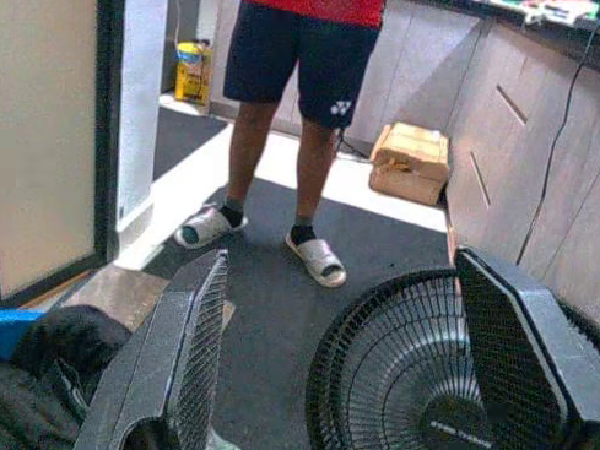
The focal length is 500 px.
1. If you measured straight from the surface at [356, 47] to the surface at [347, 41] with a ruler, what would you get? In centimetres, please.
Just about 2.8 centimetres.
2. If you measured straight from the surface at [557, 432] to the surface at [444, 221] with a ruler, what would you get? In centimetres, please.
Just about 177.6 centimetres.
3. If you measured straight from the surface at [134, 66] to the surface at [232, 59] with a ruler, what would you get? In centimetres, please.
Just about 23.9 centimetres.
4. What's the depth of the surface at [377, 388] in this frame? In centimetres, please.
52.3 centimetres, roughly.
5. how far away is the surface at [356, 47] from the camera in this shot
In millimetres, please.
The depth is 1128 millimetres.
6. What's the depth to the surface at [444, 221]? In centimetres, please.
Roughly 177.9 centimetres.
